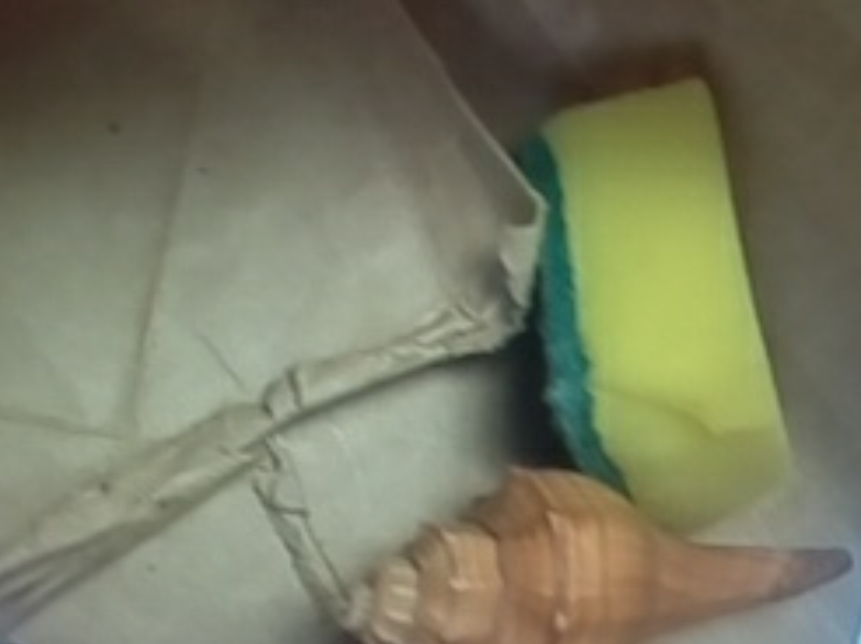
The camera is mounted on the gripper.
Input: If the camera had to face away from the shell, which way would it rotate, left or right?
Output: Left
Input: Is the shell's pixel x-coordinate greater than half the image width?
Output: Yes
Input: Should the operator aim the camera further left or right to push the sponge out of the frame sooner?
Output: Left
